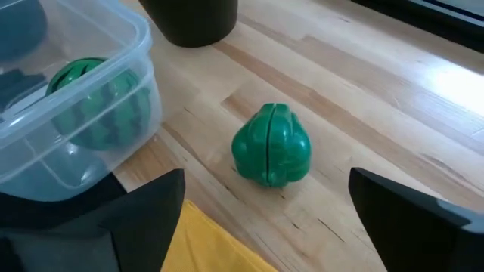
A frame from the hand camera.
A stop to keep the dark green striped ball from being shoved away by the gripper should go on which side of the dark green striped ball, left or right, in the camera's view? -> Left
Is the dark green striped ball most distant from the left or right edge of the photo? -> Right
